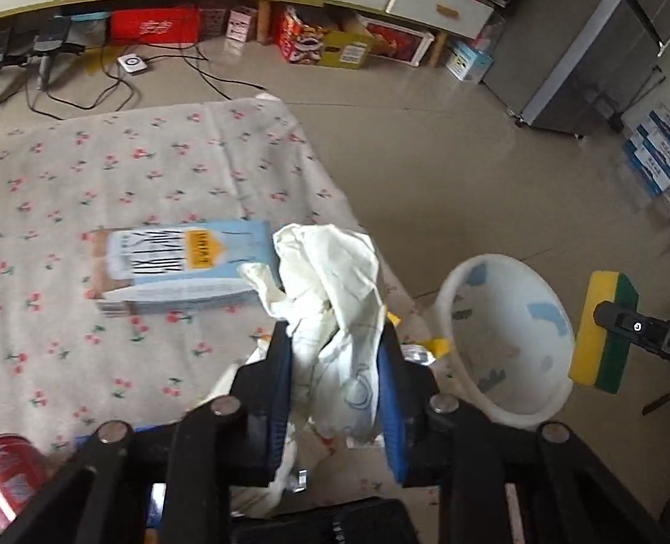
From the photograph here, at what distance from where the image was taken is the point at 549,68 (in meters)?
1.155

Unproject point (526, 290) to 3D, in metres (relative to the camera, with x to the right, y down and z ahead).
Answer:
(0.224, 0.025, 0.398)

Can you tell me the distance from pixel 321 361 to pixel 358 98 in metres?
1.069

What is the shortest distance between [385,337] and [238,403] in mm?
49

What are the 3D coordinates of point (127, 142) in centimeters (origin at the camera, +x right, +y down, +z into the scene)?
(-18.2, -11.0, 27.7)

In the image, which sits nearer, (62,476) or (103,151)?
(62,476)

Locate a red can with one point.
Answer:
(8, 479)

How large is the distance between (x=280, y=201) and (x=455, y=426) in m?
0.258

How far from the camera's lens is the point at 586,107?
4.538 ft

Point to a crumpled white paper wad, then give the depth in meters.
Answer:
(329,295), 0.113 meters

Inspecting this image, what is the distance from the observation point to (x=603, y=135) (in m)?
2.050

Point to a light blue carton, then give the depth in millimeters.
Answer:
[178,272], 203 millimeters

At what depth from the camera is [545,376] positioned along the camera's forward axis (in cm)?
36.9

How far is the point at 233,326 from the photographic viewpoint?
0.778 feet

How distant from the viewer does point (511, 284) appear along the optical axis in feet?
1.330

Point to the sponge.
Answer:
[603,332]

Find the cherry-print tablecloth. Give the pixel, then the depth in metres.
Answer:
(13, 253), 0.196 metres

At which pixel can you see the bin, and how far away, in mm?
(507, 338), 444 mm

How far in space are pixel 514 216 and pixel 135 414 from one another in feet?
3.467

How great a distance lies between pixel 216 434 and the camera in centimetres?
6.9

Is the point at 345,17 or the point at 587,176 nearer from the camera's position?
the point at 345,17

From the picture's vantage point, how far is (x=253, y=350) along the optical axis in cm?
23.4

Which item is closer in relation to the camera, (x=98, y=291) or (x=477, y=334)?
(x=98, y=291)
